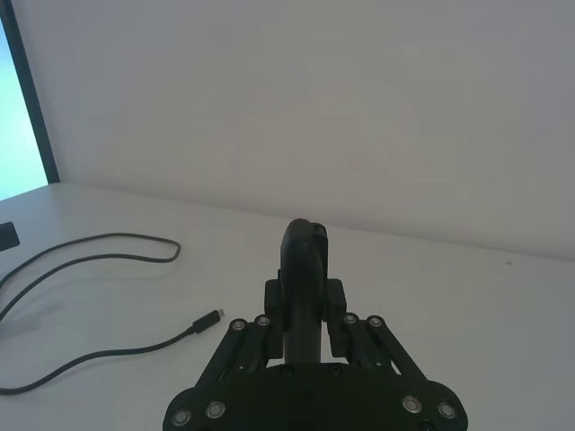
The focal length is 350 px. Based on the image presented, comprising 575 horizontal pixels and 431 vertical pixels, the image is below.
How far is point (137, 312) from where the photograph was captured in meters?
0.377

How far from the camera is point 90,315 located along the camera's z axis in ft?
1.222

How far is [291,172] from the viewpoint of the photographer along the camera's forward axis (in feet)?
2.004

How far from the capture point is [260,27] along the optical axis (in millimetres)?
530

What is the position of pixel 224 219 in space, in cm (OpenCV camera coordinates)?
(-11.3, 0.7, 61.6)

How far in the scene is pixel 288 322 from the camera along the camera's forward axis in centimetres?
15.7

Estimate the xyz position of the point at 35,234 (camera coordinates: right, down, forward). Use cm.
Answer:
(-39.3, 3.0, 54.1)

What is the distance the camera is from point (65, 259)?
1.564 feet

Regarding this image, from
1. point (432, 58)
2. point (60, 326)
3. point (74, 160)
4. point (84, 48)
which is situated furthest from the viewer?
point (74, 160)

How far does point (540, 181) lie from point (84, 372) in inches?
23.06

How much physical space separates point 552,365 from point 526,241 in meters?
0.250

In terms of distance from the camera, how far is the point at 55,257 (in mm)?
481

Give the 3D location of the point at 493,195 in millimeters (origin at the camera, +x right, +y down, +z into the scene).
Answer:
(299, -30, 513)

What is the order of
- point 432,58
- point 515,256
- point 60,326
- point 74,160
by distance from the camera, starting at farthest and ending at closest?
point 74,160, point 515,256, point 432,58, point 60,326

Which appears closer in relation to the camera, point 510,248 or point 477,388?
point 477,388

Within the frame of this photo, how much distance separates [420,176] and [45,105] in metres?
0.755

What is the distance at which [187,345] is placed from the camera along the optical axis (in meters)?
0.332

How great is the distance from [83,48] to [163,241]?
1.365 feet

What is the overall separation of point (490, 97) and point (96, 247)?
58.4 cm

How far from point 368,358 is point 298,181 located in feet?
1.634

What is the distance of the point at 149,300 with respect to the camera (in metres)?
0.396

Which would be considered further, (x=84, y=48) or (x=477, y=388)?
(x=84, y=48)

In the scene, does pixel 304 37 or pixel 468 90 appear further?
pixel 304 37
